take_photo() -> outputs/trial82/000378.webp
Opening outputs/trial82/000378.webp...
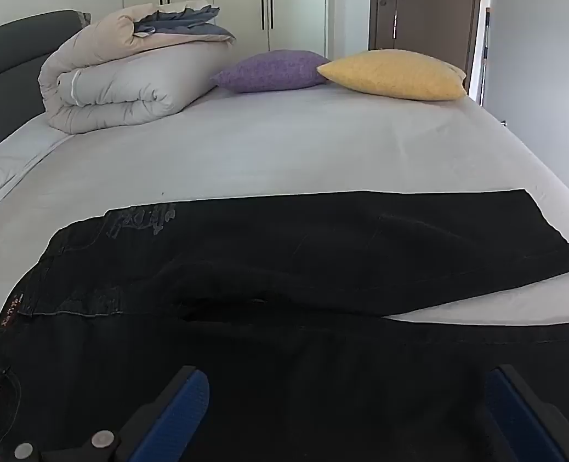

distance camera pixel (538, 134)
139.2cm

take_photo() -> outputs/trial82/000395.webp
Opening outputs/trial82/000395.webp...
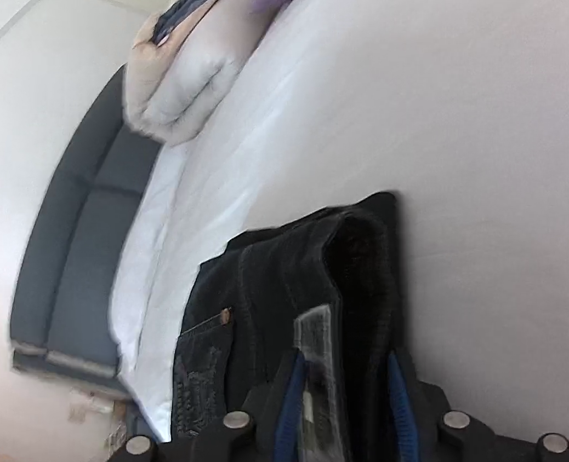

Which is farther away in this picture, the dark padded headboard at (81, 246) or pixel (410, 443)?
the dark padded headboard at (81, 246)

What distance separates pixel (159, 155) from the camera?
178.8cm

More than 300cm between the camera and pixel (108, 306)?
no

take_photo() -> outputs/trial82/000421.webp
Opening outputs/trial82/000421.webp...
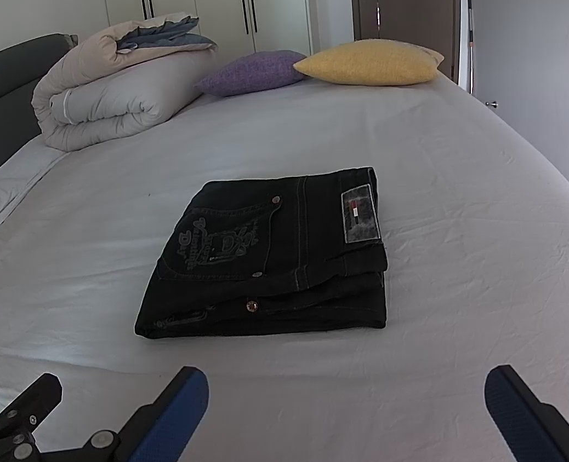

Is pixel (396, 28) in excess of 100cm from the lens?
yes

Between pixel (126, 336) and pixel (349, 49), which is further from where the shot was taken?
pixel (349, 49)

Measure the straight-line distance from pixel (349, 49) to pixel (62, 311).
100.2cm

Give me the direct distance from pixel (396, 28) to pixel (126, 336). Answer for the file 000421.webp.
292.9cm

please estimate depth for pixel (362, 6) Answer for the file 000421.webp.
229.5cm

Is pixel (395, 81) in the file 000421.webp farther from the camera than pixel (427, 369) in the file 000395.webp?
yes

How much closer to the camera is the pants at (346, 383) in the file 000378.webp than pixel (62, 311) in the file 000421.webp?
18.4cm

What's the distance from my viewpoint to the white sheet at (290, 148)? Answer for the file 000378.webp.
67.2cm

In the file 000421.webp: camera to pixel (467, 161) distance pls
48.0cm

